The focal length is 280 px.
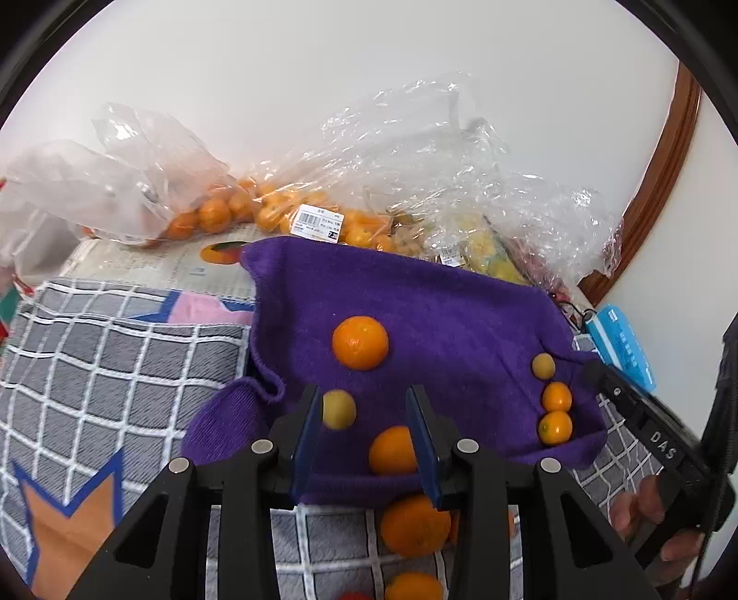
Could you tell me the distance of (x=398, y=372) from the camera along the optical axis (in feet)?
0.726

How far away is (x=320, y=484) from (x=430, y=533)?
0.222ft

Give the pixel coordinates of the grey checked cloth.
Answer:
(116, 369)

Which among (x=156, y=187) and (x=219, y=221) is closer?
(x=156, y=187)

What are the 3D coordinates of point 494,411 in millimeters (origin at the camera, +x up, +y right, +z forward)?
(-79, 113, 219)

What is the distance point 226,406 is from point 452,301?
244 mm

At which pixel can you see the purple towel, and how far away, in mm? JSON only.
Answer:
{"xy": [461, 323], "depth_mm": 283}

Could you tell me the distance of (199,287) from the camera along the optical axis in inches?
8.83

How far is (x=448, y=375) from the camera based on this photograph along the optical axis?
9.16 inches

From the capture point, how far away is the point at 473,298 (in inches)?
11.90

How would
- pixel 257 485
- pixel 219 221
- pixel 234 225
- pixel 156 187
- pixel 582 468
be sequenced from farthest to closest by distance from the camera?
pixel 234 225 > pixel 219 221 > pixel 582 468 > pixel 156 187 > pixel 257 485

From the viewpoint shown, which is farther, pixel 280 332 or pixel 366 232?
pixel 366 232

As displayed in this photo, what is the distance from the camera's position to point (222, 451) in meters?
0.117

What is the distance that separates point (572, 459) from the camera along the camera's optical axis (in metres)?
0.184

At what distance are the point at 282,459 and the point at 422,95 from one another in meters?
0.309

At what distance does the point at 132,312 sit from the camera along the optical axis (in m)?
0.180

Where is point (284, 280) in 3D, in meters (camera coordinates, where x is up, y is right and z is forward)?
(0.034, -0.067, 0.232)

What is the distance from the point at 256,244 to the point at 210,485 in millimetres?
211

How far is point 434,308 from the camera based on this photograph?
0.939 feet

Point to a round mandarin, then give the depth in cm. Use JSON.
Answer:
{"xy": [359, 342], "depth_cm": 19.7}
